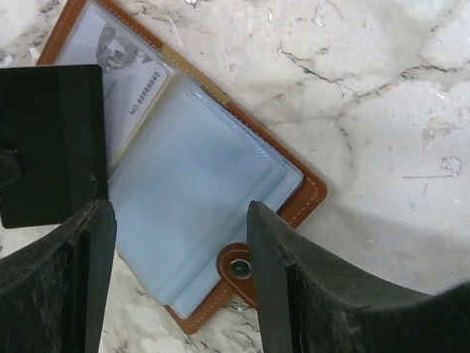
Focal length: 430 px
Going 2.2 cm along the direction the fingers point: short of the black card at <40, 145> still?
yes
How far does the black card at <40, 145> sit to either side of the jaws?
left: 6.5 cm
